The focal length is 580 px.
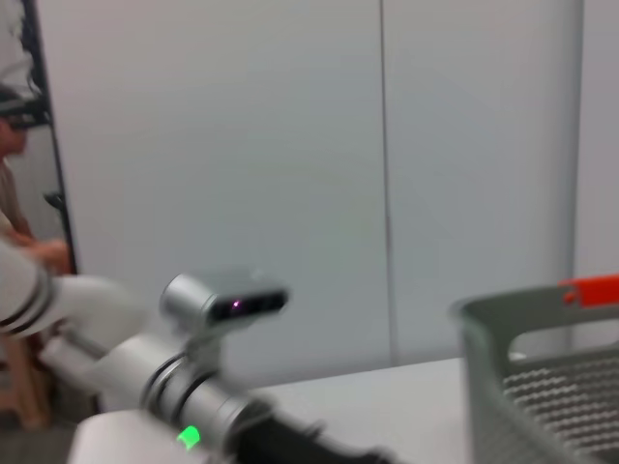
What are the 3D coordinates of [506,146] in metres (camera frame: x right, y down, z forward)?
(0.255, -0.117, 0.788)

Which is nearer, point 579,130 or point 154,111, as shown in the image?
point 154,111

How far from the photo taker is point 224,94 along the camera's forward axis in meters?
0.697

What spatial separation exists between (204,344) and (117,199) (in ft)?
1.100

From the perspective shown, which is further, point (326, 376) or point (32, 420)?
point (32, 420)

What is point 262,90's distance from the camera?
2.310ft

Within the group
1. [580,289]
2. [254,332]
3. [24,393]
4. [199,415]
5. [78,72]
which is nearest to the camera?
[199,415]

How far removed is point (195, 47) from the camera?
2.222 ft

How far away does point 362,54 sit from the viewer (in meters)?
0.717

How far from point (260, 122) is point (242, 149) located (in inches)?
1.57

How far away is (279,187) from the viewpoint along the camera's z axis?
0.738m

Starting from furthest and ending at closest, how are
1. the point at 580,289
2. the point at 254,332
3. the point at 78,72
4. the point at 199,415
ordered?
the point at 254,332, the point at 78,72, the point at 580,289, the point at 199,415

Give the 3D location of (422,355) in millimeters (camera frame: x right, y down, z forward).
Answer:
(152, 173, 836)

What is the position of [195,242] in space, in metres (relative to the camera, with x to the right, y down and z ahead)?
(-0.150, 0.010, 0.733)

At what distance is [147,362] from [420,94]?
19.30 inches

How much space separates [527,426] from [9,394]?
2021mm

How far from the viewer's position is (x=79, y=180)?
68.8 cm

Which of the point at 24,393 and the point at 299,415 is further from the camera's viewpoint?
the point at 24,393

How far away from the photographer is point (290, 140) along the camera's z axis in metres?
0.727

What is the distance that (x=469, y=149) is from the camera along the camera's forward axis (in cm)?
77.9

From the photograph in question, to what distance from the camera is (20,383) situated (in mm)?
1901

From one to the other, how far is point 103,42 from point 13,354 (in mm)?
1536

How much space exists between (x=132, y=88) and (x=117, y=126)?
4.7 cm
